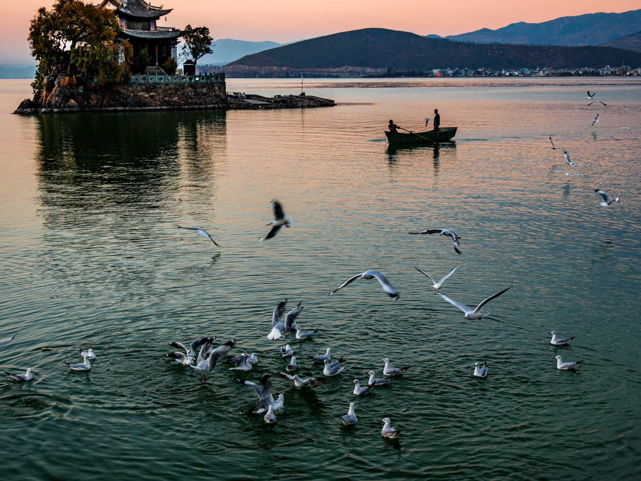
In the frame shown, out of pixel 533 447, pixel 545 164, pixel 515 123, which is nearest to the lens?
pixel 533 447

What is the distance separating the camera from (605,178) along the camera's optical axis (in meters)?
31.3

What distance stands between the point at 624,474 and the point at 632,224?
15779 millimetres

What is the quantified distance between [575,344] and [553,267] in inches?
205

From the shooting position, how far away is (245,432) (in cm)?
945

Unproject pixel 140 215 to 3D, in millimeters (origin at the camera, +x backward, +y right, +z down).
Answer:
(-23863, -7719, -1078)

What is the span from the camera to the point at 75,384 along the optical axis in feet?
35.5

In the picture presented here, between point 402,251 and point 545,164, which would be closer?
point 402,251

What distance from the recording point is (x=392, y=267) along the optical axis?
17164mm

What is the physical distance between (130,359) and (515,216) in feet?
56.3

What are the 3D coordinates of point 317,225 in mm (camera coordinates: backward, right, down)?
(-21965, -133, -573)

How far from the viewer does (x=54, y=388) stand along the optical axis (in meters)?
10.7

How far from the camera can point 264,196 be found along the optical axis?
27576 mm

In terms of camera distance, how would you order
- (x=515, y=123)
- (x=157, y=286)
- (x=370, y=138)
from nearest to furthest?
(x=157, y=286), (x=370, y=138), (x=515, y=123)

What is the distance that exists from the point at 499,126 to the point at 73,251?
2146 inches

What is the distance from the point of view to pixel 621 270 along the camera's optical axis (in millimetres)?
16904

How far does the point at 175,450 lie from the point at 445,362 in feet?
18.5

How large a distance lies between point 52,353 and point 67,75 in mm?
76605

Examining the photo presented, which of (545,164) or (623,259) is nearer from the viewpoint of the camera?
(623,259)

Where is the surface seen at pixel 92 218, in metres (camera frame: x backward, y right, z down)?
(-23.25, -9.52, -0.92)

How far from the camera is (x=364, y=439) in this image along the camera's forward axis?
9229 mm

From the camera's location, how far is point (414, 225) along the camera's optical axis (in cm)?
2173

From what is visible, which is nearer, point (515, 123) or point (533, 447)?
point (533, 447)
